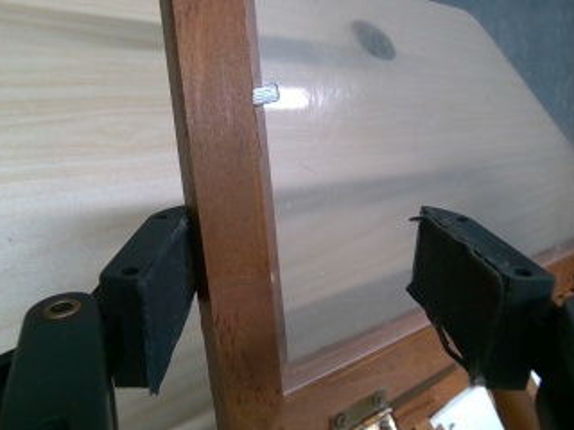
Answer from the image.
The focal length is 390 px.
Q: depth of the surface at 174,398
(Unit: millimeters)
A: The surface at 174,398 has a depth from the camera of 145 millimeters.
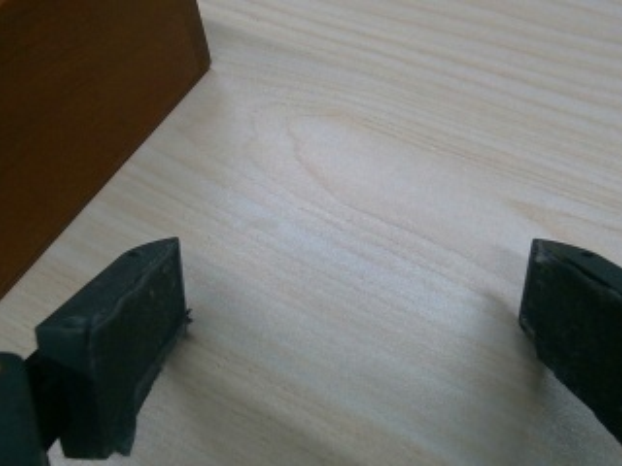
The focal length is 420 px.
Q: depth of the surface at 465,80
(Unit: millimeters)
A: The surface at 465,80 has a depth from the camera of 141 millimeters.
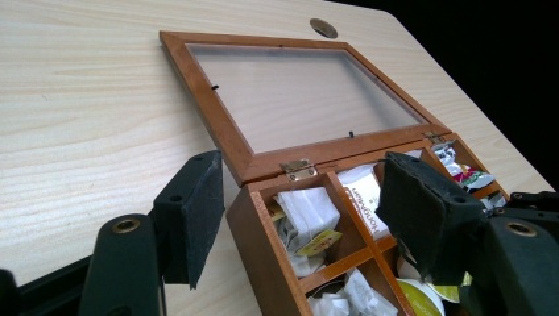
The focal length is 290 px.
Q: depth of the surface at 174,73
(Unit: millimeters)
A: The surface at 174,73 has a depth from the camera of 272 millimeters.
